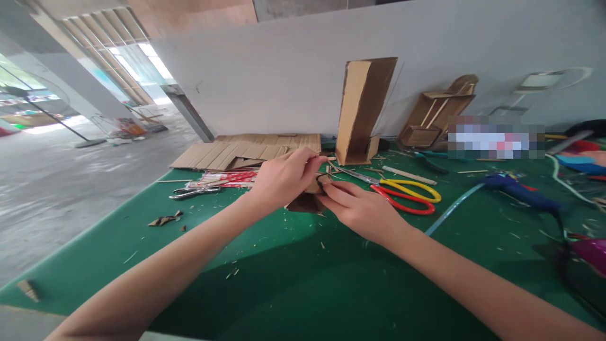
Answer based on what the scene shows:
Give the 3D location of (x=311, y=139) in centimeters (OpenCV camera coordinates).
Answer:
(3.4, -14.8, 53.1)

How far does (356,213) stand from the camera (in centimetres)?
18.6

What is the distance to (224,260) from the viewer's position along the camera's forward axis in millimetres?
244

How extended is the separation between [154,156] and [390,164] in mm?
2752

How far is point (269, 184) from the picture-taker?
185mm

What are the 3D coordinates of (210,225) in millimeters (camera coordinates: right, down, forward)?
(-113, 90, 184)

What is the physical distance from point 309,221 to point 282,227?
54 millimetres

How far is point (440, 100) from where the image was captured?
379 millimetres

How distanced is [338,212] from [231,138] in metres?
0.558

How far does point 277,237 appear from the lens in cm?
27.1

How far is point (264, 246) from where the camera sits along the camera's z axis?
0.848 ft

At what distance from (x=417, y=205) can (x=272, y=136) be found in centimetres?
52.3

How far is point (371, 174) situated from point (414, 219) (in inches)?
6.32

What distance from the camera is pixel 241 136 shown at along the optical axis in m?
0.596

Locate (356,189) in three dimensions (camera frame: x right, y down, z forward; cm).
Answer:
(7.6, 3.3, 20.7)

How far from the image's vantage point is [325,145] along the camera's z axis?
0.538 m

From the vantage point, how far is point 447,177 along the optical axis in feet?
1.204
